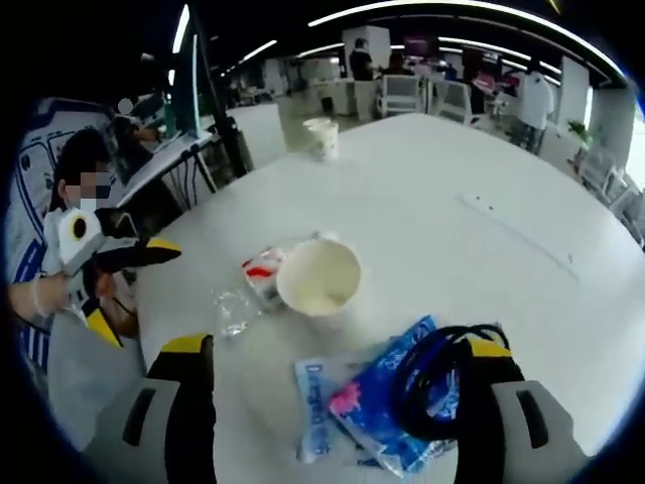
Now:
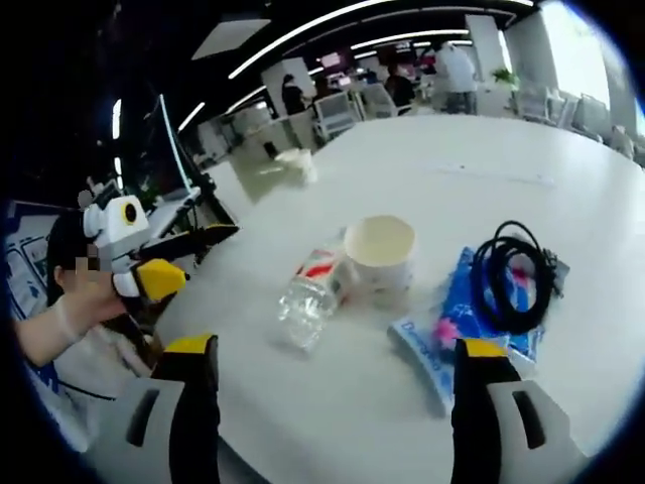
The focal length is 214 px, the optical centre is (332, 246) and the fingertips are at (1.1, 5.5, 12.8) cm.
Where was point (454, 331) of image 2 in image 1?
[353, 400]
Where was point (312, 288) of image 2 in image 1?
[251, 285]
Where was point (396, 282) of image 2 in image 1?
[326, 324]
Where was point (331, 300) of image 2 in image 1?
[263, 304]
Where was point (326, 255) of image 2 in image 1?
[275, 259]
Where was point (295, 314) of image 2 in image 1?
[228, 302]
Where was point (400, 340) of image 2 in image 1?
[296, 380]
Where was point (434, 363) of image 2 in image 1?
[318, 415]
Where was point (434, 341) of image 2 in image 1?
[330, 397]
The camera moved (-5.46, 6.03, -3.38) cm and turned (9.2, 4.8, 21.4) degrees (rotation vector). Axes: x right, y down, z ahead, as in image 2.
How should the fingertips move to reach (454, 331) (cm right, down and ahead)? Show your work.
In image 1: (353, 400)
Lens distortion: too large to triangulate
Depth ≈ 16.0 cm
Right of the camera ≈ 11.0 cm
Down from the camera ≈ 7.7 cm
From the fingertips = (right, down, depth) - fingertips = (11.0, 7.7, 16.0) - (1.1, 5.5, 12.8) = (9.9, 2.2, 3.2) cm
Between the fingers? no
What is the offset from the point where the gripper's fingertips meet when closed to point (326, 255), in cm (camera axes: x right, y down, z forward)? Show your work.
In image 1: (275, 259)
Lens distortion: small
Without the rotation = (275, 259) rotated by (-9.2, -4.8, -21.4) degrees = (269, 319)
Parallax in y = 319 - 255 = 64 px
Pixels from centre = 319 - 246 = 73 px
Depth = (focal length · move down - pixels from centre · move ahead) / parallax = (214 · 6.03 - 73 · (-3.38)) / 64 = (1290.42 - (-246.74)) / 64 = 1537.16 / 64 = 24.0 cm
Right of the camera = (x - centre x) · depth / focal length = (326 - 332) · 24.0 / 214 = -0.7 cm
Down from the camera = (y - centre y) · depth / focal length = (255 - 246) · 24.0 / 214 = 1.0 cm
From the fingertips = (right, down, depth) - fingertips = (-0.7, 1.0, 24.0) - (1.1, 5.5, 12.8) = (-1.8, -4.5, 11.2) cm
Between the fingers? no
